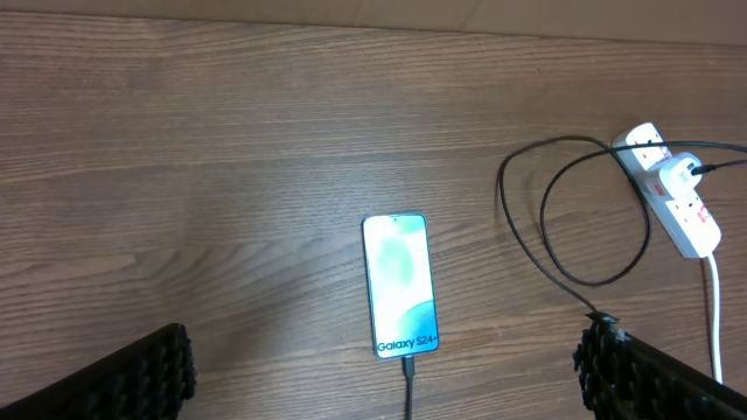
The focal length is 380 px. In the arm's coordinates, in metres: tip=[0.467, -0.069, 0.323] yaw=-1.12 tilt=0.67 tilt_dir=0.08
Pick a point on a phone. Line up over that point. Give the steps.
Phone: at (395, 233)
Where the gripper would land: (289, 288)
Error right in the image ≈ 0.115 m
Error up in the image ≈ 0.062 m
Image right, in the arm's axes = (cos(yaw), sin(yaw)) = (cos(-1.12), sin(-1.12)) = (0.436, -0.900)
Image up, in the arm's axes = (-sin(yaw), cos(yaw)) = (0.900, 0.436)
Move = error right × image right + error up × image up = 0.115 × (0.436, -0.900) + 0.062 × (0.900, 0.436) = (0.106, -0.076) m
Target = tip + move = (0.467, -0.069) + (0.106, -0.076) = (0.573, -0.145) m
Distance to move = √(0.106² + (-0.076)²) = 0.130 m
Lined up before moving (within 0.02 m)? 0.130 ≥ 0.02, so no
